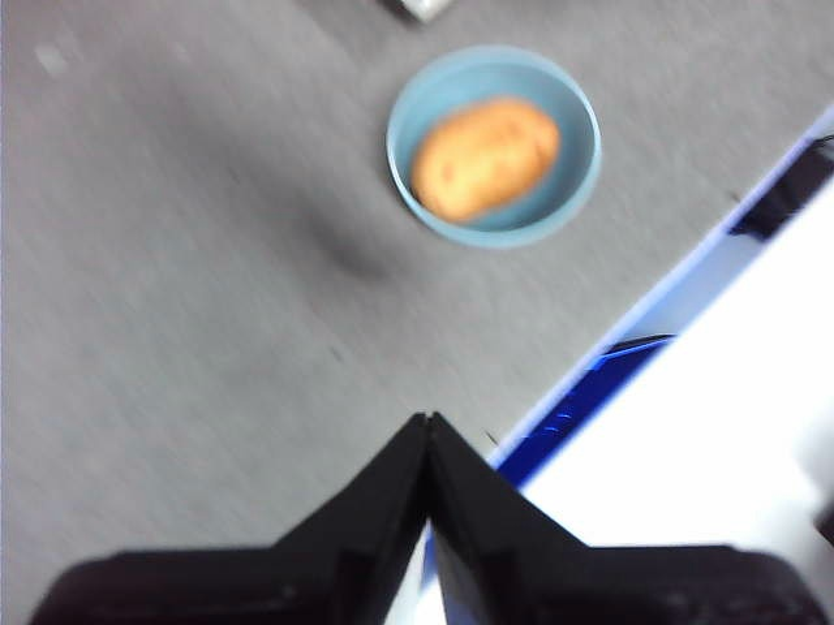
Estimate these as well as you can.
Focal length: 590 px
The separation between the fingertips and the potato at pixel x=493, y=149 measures 0.262 metres.
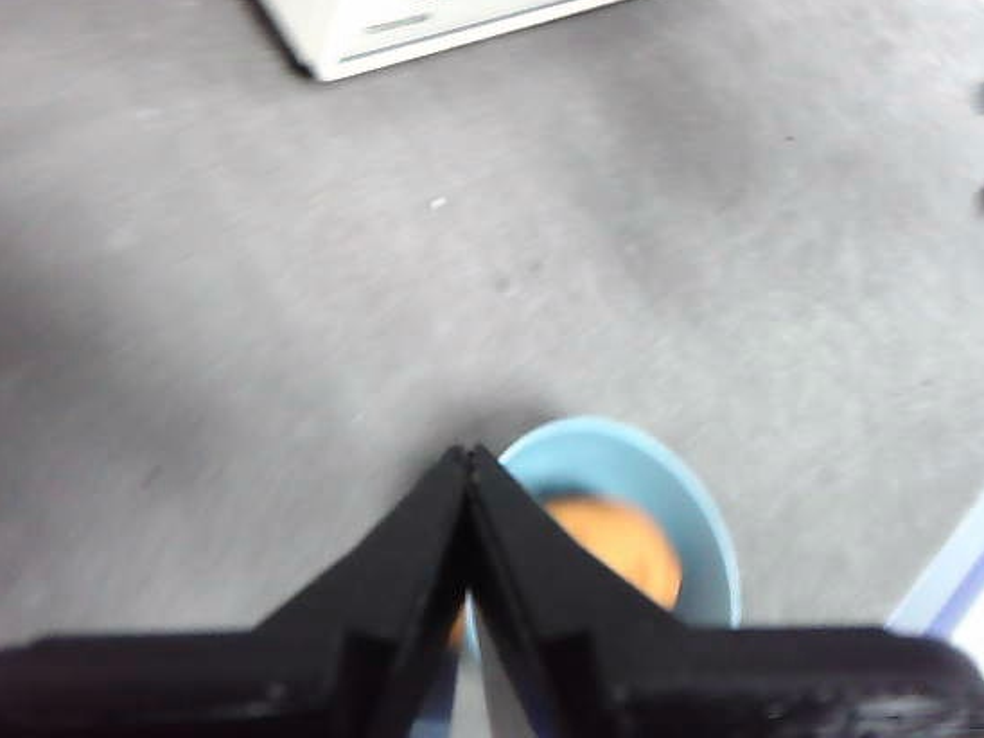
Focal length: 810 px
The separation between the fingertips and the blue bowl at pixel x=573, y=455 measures 0.239 metres.
